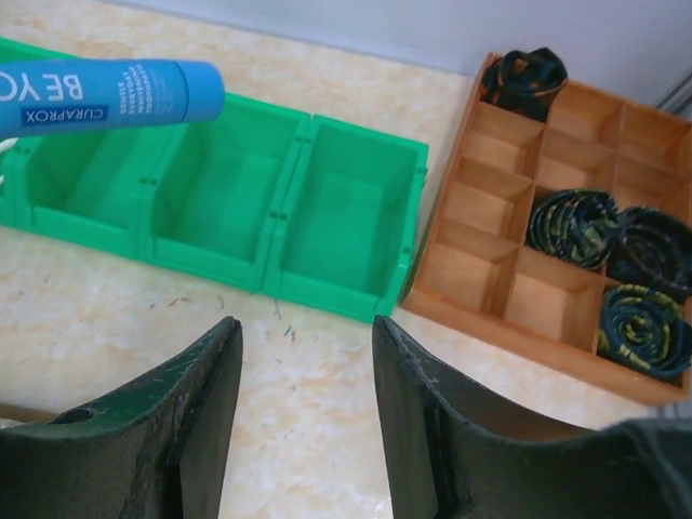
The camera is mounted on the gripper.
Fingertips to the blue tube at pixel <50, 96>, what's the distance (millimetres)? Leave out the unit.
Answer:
130
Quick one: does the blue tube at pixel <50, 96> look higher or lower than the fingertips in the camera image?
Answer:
higher
